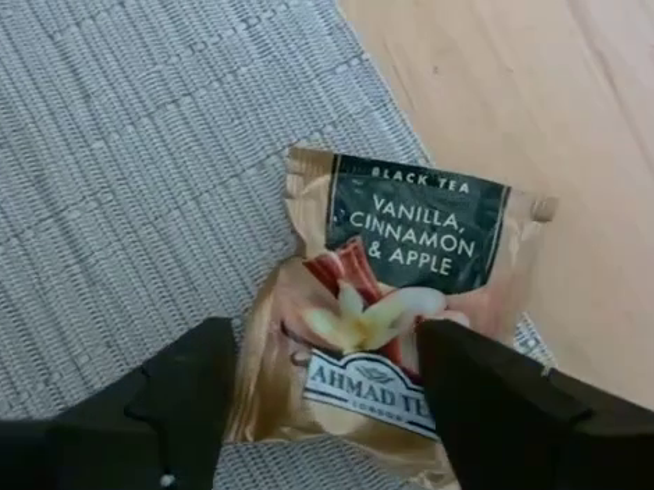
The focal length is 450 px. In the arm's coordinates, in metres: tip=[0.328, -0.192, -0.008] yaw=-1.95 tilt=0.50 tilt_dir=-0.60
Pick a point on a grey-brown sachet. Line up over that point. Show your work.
Grey-brown sachet: at (397, 326)
Going straight down, the gripper lands at: (325, 328)
Error right in the image ≈ 0.013 m
Error up in the image ≈ 0.001 m
Image right, in the arm's axes = (cos(yaw), sin(yaw)) = (cos(-1.95), sin(-1.95)) = (-0.370, -0.929)
Image up, in the arm's axes = (-sin(yaw), cos(yaw)) = (0.929, -0.370)
Move = error right × image right + error up × image up = 0.013 × (-0.370, -0.929) + 0.001 × (0.929, -0.370) = (-0.004, -0.012) m
Goal = tip + move = (0.328, -0.192) + (-0.004, -0.012) = (0.324, -0.204) m
Length of the move = √((-0.004)² + (-0.012)²) = 0.013 m
Lined up before moving (within 0.02 m)? 0.013 < 0.02, so yes
